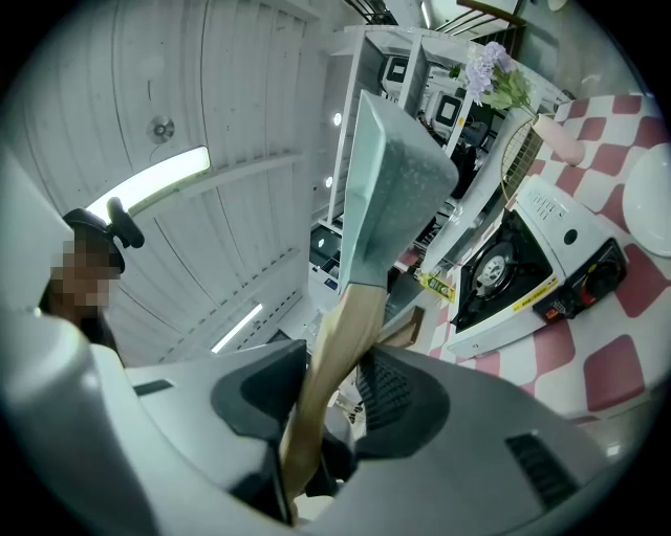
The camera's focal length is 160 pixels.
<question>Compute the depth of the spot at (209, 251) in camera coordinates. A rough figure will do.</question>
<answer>That's 1.7 metres.</answer>
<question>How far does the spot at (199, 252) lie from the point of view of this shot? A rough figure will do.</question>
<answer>1.6 metres.</answer>
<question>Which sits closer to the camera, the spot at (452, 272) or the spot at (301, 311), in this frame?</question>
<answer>The spot at (452, 272) is the nearer one.</answer>
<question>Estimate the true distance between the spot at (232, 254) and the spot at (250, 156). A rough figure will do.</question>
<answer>The distance is about 1.4 metres.</answer>
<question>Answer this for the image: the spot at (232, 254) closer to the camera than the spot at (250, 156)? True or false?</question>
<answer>false</answer>
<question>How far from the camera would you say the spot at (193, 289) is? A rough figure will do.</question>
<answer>Looks like 1.7 metres.</answer>
